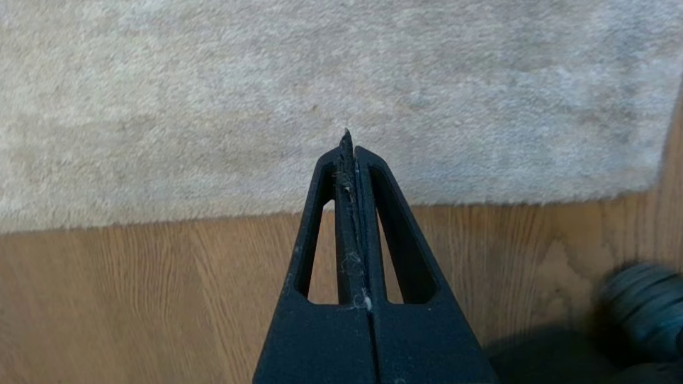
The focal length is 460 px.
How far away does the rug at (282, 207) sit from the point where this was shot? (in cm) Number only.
48

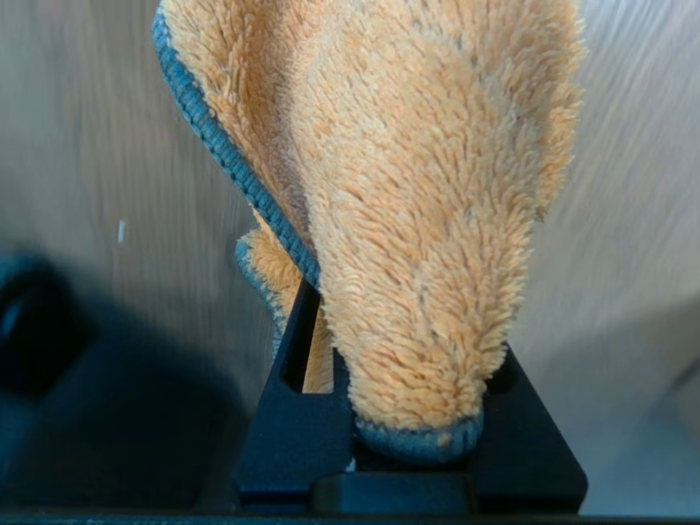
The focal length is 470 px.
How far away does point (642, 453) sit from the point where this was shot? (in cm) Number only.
59

